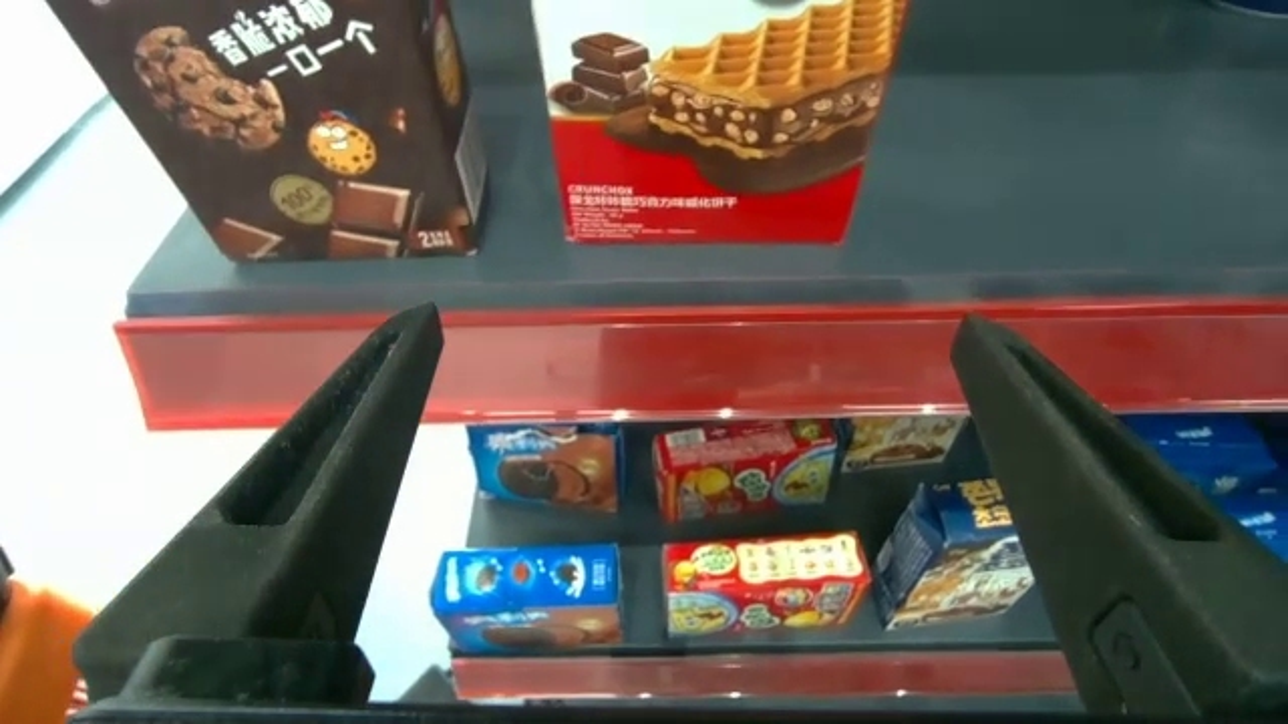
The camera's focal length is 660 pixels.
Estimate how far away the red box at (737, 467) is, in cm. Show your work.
Actual size ≈ 14.2 cm
Opposite edges: (657, 477), (833, 457)
Apparent size = √((833 − 657)² + (477 − 457)²) = 177 px
Depth = focal length × actual size / apparent size = 660 × 14.2 / 177 = 52.9 cm
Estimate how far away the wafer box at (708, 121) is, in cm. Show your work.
Actual size ≈ 8.9 cm
Opposite edges: (552, 121), (874, 121)
Apparent size = 874 − 552 = 322 px
Depth = focal length × actual size / apparent size = 660 × 8.9 / 322 = 18.2 cm
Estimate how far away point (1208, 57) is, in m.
0.286
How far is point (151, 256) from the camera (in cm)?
21.7
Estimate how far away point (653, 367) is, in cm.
20.9
